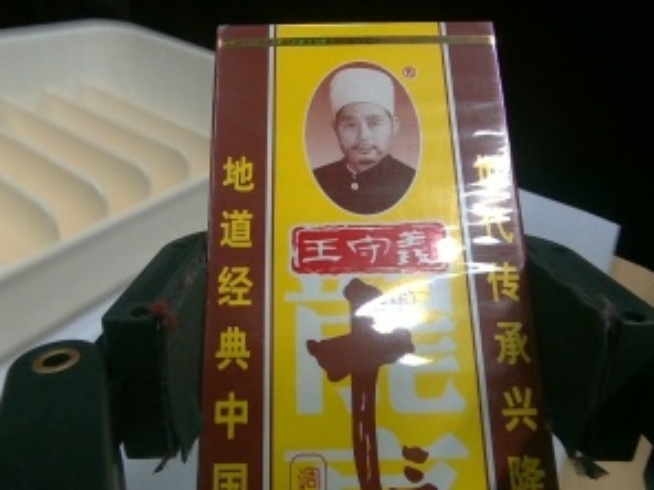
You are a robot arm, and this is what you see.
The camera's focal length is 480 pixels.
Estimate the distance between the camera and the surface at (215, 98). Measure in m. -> 0.089 metres
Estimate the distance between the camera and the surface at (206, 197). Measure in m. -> 0.268 metres
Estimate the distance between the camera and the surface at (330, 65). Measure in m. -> 0.091 metres
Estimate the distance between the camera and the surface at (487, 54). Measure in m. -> 0.092 metres
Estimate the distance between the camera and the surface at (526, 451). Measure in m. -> 0.072 metres
